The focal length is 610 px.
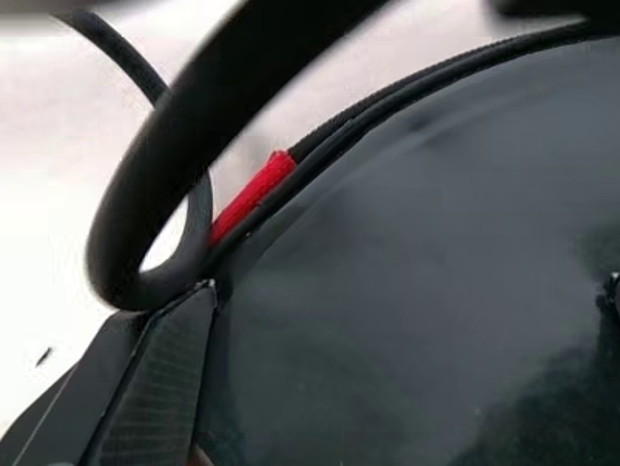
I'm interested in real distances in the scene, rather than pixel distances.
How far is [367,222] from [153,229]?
0.147 ft

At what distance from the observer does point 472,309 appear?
9.9 cm

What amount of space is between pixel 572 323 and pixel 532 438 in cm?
2.0

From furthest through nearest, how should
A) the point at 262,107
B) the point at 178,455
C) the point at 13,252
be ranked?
the point at 13,252, the point at 178,455, the point at 262,107

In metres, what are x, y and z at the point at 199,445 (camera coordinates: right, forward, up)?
(-0.016, 0.093, -0.032)

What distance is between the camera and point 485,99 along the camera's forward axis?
11.3cm

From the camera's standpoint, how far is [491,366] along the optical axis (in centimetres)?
9.5

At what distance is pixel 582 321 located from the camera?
9.8 centimetres

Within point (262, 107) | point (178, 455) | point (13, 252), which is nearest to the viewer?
point (262, 107)

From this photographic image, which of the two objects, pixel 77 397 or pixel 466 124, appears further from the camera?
pixel 466 124

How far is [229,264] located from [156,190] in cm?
4.1

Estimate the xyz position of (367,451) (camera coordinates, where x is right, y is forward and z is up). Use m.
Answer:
(0.009, 0.090, -0.032)

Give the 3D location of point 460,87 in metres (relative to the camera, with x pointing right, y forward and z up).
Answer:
(0.029, 0.114, 0.028)

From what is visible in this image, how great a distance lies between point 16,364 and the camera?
0.118m

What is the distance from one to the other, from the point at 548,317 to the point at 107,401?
68mm

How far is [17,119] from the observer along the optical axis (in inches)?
5.98

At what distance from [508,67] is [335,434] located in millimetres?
75

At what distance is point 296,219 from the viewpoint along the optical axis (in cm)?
10.5

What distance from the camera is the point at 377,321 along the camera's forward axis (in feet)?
0.322

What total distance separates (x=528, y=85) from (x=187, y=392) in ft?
0.270

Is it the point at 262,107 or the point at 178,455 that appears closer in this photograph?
the point at 262,107

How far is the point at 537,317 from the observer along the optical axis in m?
0.098
